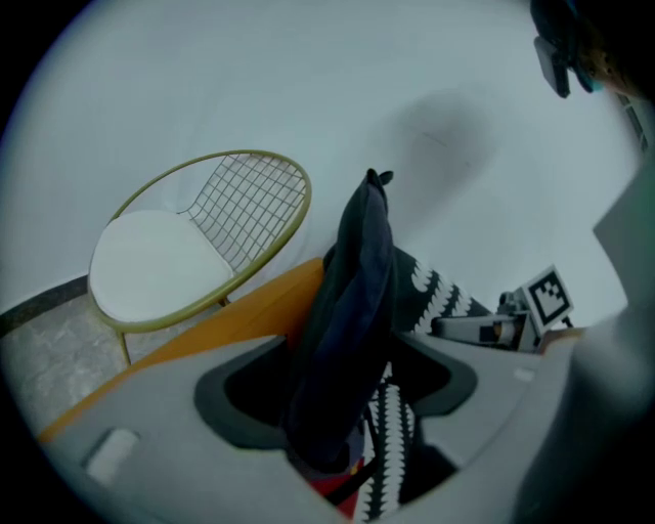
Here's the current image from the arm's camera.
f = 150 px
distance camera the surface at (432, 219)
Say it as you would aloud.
thirteen inches

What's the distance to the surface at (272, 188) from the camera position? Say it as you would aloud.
fifteen inches

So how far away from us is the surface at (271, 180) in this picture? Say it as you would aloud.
fifteen inches

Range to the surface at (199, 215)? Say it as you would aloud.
sixteen inches

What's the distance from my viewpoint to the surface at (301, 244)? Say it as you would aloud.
sixteen inches

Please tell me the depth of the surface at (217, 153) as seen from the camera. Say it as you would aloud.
fifteen inches

